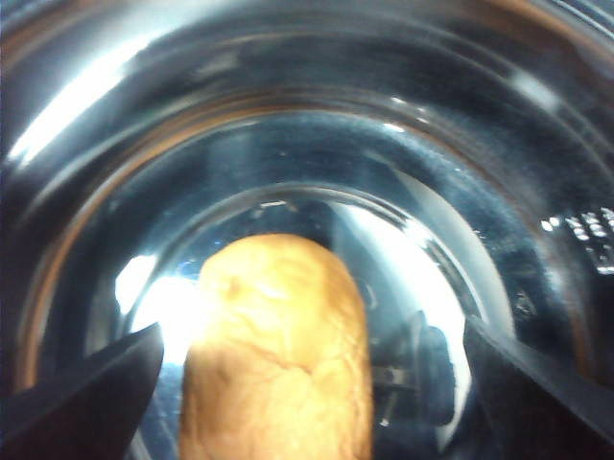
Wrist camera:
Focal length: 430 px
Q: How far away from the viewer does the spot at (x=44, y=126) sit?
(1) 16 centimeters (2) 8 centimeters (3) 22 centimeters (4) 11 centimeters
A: 4
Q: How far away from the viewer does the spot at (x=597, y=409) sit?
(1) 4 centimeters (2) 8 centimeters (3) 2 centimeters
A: 2
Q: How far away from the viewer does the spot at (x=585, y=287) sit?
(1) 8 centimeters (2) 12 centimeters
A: 2
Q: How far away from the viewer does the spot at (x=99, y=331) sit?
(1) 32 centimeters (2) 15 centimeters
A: 2
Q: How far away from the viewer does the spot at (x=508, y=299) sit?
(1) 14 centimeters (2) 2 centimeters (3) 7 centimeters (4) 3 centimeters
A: 1
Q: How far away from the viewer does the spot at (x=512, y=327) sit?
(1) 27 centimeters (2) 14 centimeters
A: 2
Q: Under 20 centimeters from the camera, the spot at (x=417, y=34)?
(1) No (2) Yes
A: 2
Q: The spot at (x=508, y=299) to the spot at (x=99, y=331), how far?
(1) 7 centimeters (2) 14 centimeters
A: 2
